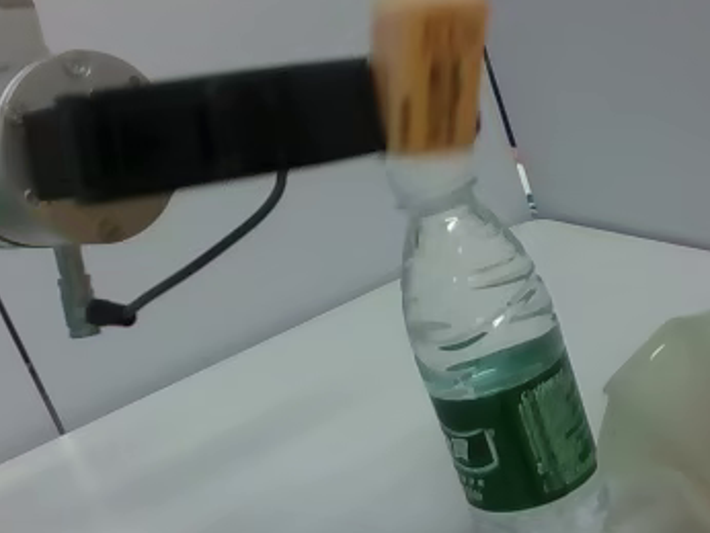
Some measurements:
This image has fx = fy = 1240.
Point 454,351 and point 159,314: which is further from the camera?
Point 159,314.
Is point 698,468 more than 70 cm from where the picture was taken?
No
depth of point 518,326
Looks like 47.8 cm.
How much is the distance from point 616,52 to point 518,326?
roughly 37.3 cm
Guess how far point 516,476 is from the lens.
Around 49.2 cm.
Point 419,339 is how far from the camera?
Estimated at 49.3 cm.
